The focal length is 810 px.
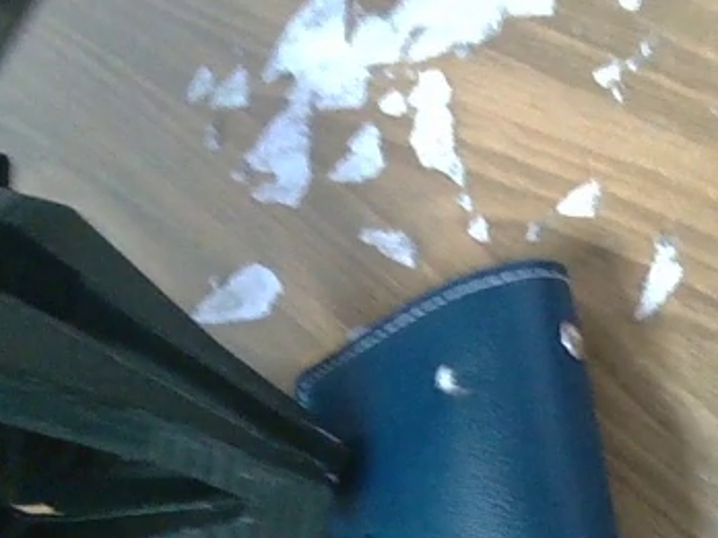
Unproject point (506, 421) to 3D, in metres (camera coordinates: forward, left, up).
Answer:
(0.137, -0.025, -0.026)

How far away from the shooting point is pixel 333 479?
0.16m

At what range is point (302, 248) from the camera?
0.22 meters

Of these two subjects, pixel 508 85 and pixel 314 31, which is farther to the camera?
pixel 314 31

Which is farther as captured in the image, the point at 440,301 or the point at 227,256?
the point at 227,256

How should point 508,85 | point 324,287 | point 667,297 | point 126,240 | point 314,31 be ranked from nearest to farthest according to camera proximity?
point 667,297
point 508,85
point 324,287
point 314,31
point 126,240

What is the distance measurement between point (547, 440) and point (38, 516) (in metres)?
0.10

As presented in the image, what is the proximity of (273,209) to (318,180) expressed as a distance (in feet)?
0.06

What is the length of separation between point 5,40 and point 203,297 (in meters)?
0.10

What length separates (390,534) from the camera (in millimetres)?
148

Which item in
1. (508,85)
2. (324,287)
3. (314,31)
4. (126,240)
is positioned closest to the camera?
(508,85)

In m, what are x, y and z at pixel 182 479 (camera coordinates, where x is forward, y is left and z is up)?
(0.162, 0.034, -0.041)

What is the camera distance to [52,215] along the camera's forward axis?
0.559ft

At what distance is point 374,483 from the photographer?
0.15 metres

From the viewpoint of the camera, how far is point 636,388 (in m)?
0.14

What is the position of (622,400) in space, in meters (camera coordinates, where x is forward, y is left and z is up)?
(0.144, -0.049, -0.024)

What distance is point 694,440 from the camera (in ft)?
0.43

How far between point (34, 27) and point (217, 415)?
26.7 cm

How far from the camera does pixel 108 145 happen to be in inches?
11.73

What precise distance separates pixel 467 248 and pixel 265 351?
0.07 metres

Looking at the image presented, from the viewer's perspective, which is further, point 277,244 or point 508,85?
point 277,244

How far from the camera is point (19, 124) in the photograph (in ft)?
1.16

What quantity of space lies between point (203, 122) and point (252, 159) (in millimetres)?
30
